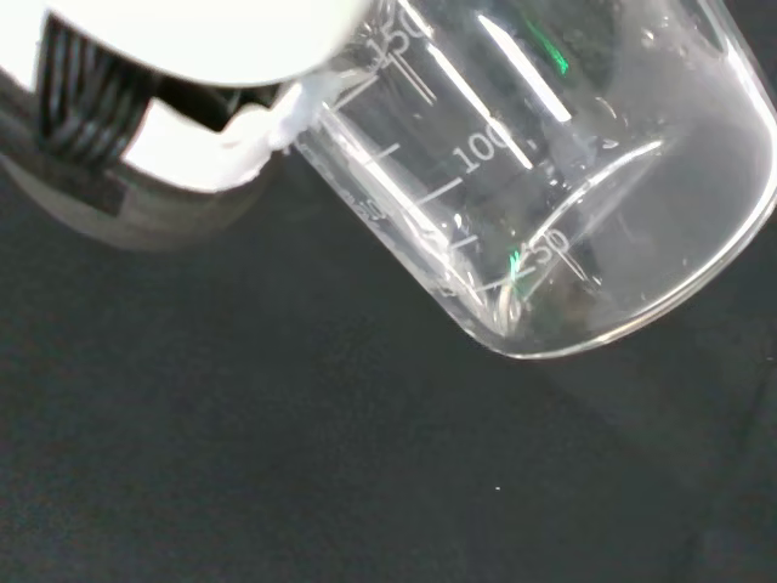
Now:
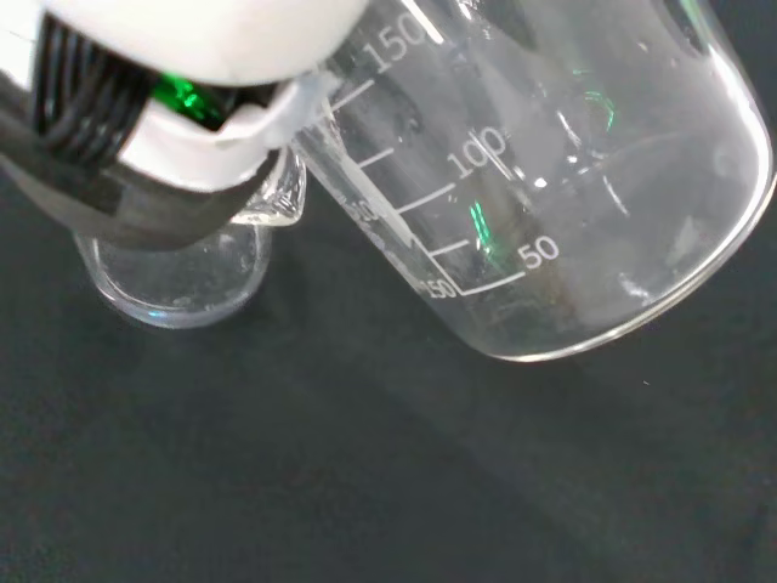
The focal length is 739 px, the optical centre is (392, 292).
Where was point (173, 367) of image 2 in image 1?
[202, 238]
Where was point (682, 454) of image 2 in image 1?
[701, 330]
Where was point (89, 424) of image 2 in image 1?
[117, 298]
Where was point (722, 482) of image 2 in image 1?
[736, 357]
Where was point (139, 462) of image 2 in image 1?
[173, 337]
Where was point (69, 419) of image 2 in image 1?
[96, 293]
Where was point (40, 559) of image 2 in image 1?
[78, 437]
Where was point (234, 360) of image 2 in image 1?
[266, 232]
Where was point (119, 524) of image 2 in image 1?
[158, 400]
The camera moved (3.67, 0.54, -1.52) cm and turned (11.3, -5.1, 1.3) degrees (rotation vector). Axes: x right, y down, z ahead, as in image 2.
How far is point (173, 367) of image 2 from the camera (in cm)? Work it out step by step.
Match in image 1: (202, 238)
Lens distortion: small
Without the rotation = (202, 238) rotated by (-11.3, 5.1, -1.3) degrees = (271, 388)
Parallax in x = 271 - 173 = 98 px
Pixels from centre = 271 - 392 = -121 px
Depth = (focal length × move right - pixels from centre × move ahead) / parallax = (739 × 3.67 - (-121) × (-1.52)) / 98 = (2712.13 - 183.92) / 98 = 2528.21 / 98 = 25.8 cm
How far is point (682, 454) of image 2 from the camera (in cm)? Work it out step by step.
Match in image 1: (701, 330)
Lens distortion: small
Without the rotation = (701, 330) rotated by (-11.3, 5.1, -1.3) degrees = (795, 476)
Parallax in x = 795 - 682 = 113 px
Pixels from centre = 795 - 392 = 403 px
Depth = (focal length × move right - pixels from centre × move ahead) / parallax = (739 × 3.67 - 403 × (-1.52)) / 113 = (2712.13 - (-612.56)) / 113 = 3324.69 / 113 = 29.4 cm
